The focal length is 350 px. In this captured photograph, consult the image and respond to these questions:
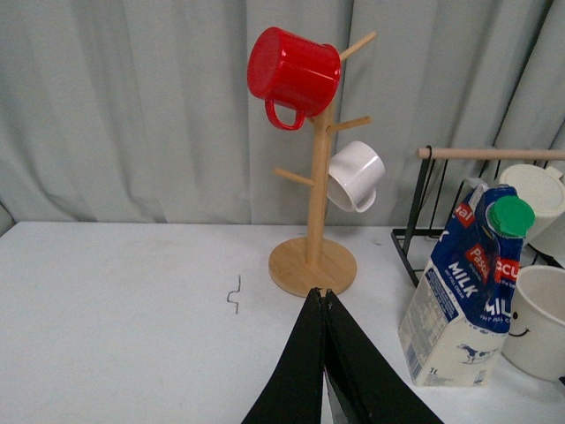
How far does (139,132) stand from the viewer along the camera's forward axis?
49.4cm

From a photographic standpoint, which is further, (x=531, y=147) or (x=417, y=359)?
(x=531, y=147)

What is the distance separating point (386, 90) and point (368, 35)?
0.09 meters

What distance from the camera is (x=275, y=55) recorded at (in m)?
0.32

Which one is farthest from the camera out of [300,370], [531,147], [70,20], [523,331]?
[531,147]

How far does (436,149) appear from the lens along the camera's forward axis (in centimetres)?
43.9

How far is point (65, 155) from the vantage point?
51.2 centimetres

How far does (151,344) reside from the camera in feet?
1.31

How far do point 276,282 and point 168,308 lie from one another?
0.14m

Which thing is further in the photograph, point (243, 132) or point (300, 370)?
point (243, 132)

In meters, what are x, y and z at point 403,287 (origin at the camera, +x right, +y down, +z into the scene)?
(0.167, 0.096, 0.484)

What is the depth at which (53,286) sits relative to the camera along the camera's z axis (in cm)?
47.2

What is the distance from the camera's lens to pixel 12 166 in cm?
51.7

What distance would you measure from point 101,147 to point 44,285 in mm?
205

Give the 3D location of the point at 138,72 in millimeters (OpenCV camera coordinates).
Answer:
(-180, -180, 435)

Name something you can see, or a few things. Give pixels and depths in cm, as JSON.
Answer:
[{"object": "cup", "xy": [539, 322], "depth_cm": 33.8}, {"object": "milk", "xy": [466, 300], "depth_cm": 30.1}]

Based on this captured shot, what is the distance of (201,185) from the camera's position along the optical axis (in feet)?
1.79

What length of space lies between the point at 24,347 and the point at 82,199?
250 mm
